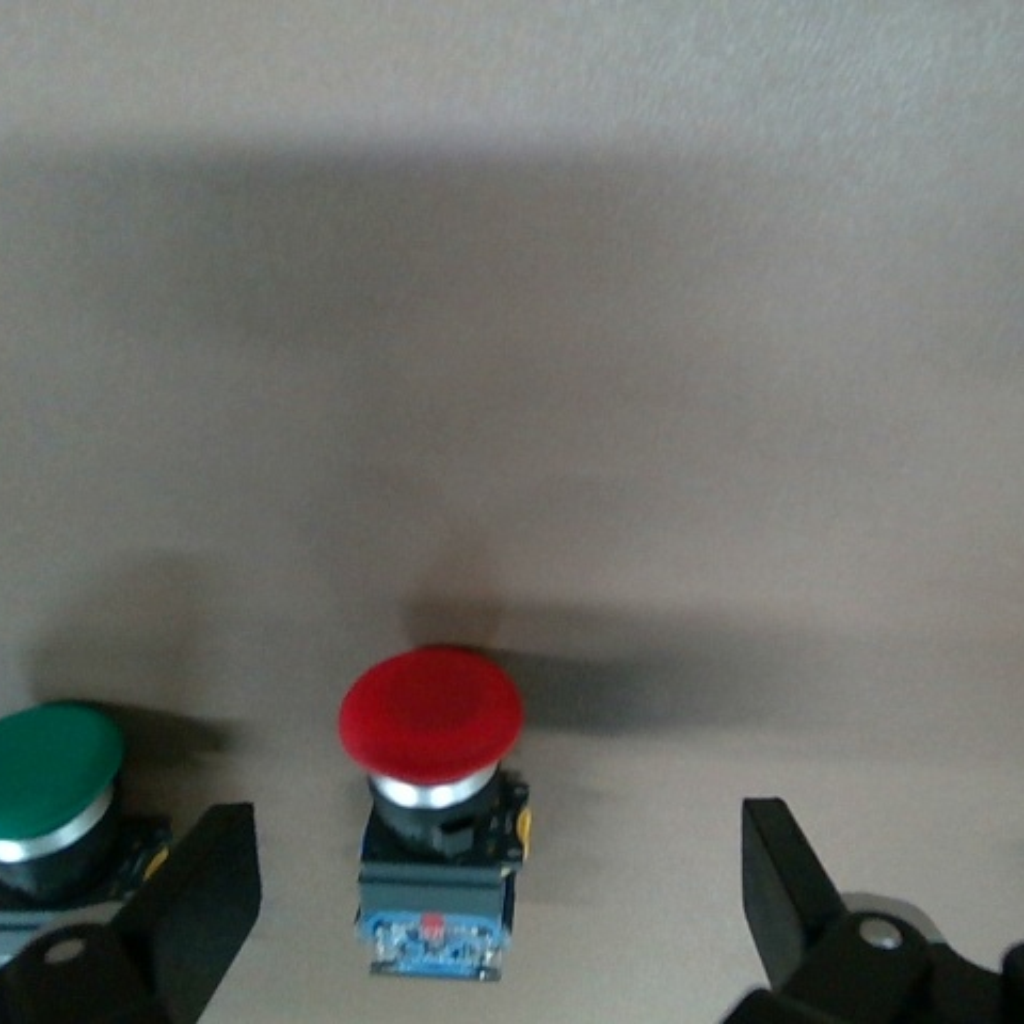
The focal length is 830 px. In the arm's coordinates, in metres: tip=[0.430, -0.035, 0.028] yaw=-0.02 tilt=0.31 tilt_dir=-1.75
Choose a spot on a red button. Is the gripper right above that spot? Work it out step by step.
Red button: pixel (432, 715)
Where the gripper would land: (505, 765)
Offset right in the image ≈ -0.015 m
Offset up in the image ≈ 0.011 m
Image right, in the arm's axes = (cos(yaw), sin(yaw)) = (cos(-0.02), sin(-0.02)) = (1.000, -0.020)
Image up, in the arm's axes = (-sin(yaw), cos(yaw)) = (0.020, 1.000)
Move = offset right * image right + offset up * image up = -0.015 * (1.000, -0.020) + 0.011 * (0.020, 1.000) = (-0.015, 0.011) m
Target = tip + move = (0.430, -0.035) + (-0.015, 0.011) = (0.415, -0.024) m
Length of the move = sqrt((-0.015)^2 + 0.011^2) = 0.019 m
Lined up (within 0.02 m)? 0.019 < 0.02, so yes
